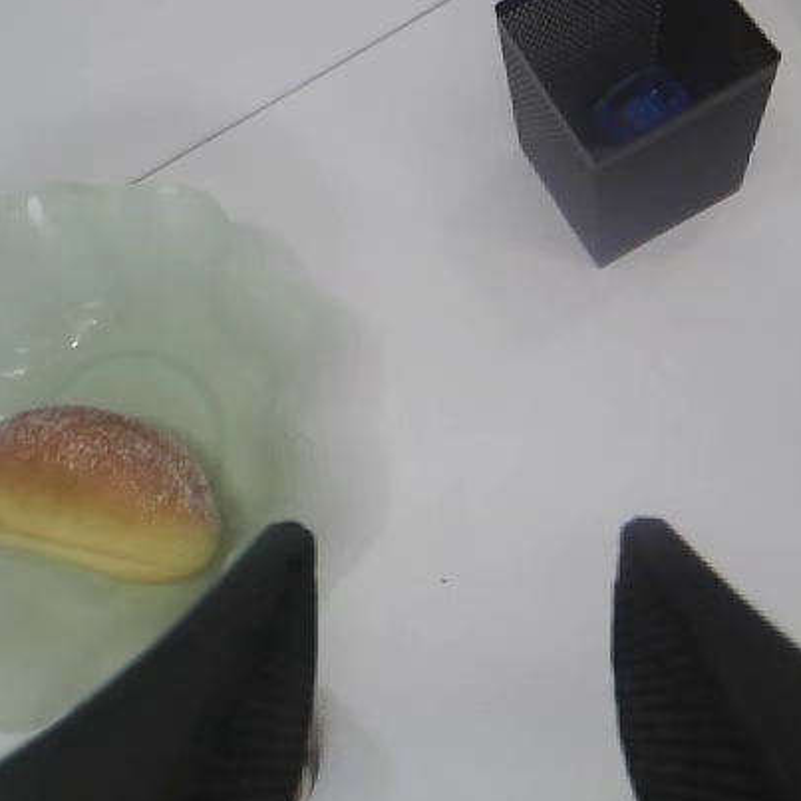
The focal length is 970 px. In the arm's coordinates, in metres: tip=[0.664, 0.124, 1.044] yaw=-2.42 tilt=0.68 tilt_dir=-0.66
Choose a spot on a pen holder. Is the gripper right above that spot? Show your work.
Pen holder: at (639, 68)
Spot straight below the gripper: (560, 621)
Offset right in the image ≈ 0.043 m
Offset up in the image ≈ 0.233 m
Image right, in the arm's axes = (cos(yaw), sin(yaw)) = (cos(-2.42), sin(-2.42)) = (-0.751, -0.661)
Image up, in the arm's axes = (-sin(yaw), cos(yaw)) = (0.661, -0.751)
Move = offset right × image right + offset up × image up = 0.043 × (-0.751, -0.661) + 0.233 × (0.661, -0.751) = (0.122, -0.203) m
New position = tip + move = (0.664, 0.124) + (0.122, -0.203) = (0.786, -0.079) m
Length of the move = √(0.122² + (-0.203)²) = 0.237 m
Lined up (within 0.02 m)? 0.237 ≥ 0.02, so no
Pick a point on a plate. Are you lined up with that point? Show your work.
Plate: at (158, 311)
Spot straight below the gripper: (560, 621)
Offset right in the image ≈ -0.175 m
Offset up in the image ≈ 0.133 m
Image right, in the arm's axes = (cos(yaw), sin(yaw)) = (cos(-2.42), sin(-2.42)) = (-0.751, -0.661)
Image up, in the arm's axes = (-sin(yaw), cos(yaw)) = (0.661, -0.751)
Move = offset right × image right + offset up × image up = -0.175 × (-0.751, -0.661) + 0.133 × (0.661, -0.751) = (0.219, 0.016) m
New position = tip + move = (0.664, 0.124) + (0.219, 0.016) = (0.883, 0.140) m
Length of the move = √(0.219² + 0.016²) = 0.220 m
Lined up (within 0.02 m)? 0.220 ≥ 0.02, so no
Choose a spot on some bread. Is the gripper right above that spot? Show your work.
Bread: at (74, 483)
Spot straight below the gripper: (560, 621)
Offset right in the image ≈ -0.177 m
Offset up in the image ≈ 0.048 m
Image right, in the arm's axes = (cos(yaw), sin(yaw)) = (cos(-2.42), sin(-2.42)) = (-0.751, -0.661)
Image up, in the arm's axes = (-sin(yaw), cos(yaw)) = (0.661, -0.751)
Move = offset right × image right + offset up × image up = -0.177 × (-0.751, -0.661) + 0.048 × (0.661, -0.751) = (0.165, 0.081) m
New position = tip + move = (0.664, 0.124) + (0.165, 0.081) = (0.829, 0.205) m
Length of the move = √(0.165² + 0.081²) = 0.184 m
Lined up (within 0.02 m)? 0.184 ≥ 0.02, so no
